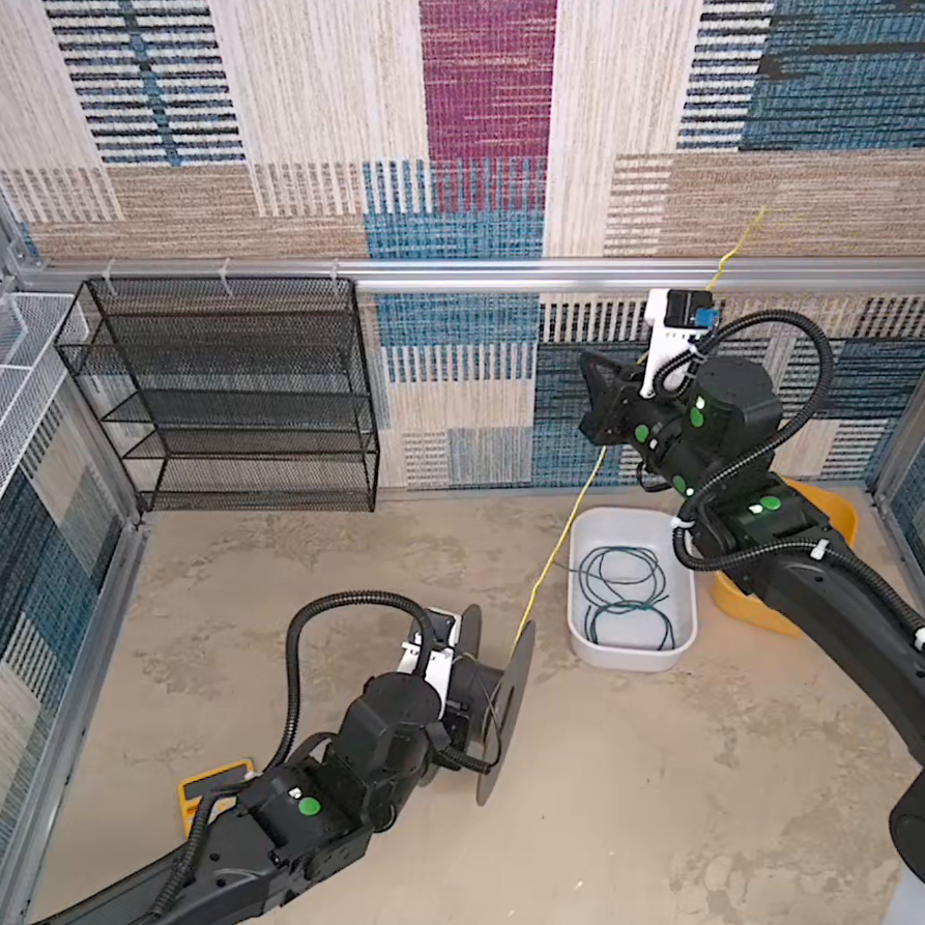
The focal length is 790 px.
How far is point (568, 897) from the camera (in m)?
0.839
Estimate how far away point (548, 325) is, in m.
1.066
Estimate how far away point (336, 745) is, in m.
0.583
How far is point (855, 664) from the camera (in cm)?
55.3
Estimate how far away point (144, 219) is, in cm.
92.4
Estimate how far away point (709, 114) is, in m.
0.856
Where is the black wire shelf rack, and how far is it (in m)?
(214, 394), 1.123 m
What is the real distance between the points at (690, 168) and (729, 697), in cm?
63.6
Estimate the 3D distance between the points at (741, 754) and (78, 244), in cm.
101.2
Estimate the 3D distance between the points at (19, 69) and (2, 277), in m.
0.231
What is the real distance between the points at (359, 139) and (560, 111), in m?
0.220
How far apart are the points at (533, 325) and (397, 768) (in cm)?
69.2
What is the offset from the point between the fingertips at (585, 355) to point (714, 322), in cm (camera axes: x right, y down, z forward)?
8.9, 0.6, -12.3
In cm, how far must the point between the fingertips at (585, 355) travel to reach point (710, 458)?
20.5
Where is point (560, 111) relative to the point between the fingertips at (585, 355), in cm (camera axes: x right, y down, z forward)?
-1.7, -28.2, 7.3
